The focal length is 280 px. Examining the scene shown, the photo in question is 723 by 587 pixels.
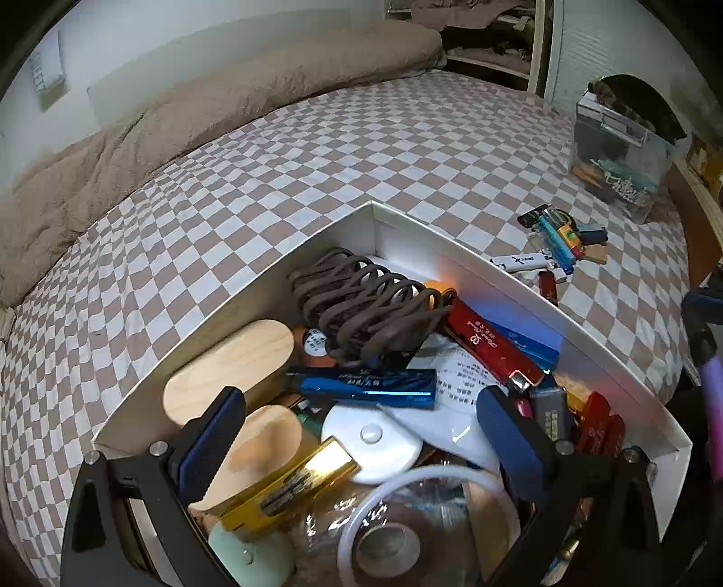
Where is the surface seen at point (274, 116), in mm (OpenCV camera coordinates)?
(-244, -562, 635)

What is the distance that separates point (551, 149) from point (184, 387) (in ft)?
2.60

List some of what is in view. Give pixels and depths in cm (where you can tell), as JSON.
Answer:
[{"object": "clear plastic bin", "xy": [623, 149]}, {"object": "white disc", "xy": [371, 438], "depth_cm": 12.4}, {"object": "clear round lid", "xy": [424, 528]}, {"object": "blue metallic lighter", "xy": [366, 388], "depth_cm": 13.2}]

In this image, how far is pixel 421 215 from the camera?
344mm

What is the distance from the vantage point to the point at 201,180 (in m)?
0.46

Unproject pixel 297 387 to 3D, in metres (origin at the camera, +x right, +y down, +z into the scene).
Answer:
(-0.034, 0.043, 0.149)

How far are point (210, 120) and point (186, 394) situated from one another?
0.78 m

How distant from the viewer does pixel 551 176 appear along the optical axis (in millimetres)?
397

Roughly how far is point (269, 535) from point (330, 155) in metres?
0.54

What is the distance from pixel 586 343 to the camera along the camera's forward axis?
0.12 metres

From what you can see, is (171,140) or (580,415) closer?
(580,415)

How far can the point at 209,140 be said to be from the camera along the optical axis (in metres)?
0.59

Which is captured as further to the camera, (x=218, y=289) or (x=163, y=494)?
(x=218, y=289)

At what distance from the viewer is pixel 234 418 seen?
96 millimetres

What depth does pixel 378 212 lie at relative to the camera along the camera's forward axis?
0.19 meters

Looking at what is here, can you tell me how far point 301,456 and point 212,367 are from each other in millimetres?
72

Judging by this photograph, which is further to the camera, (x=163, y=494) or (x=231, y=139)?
(x=231, y=139)

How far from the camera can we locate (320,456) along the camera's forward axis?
0.12 m
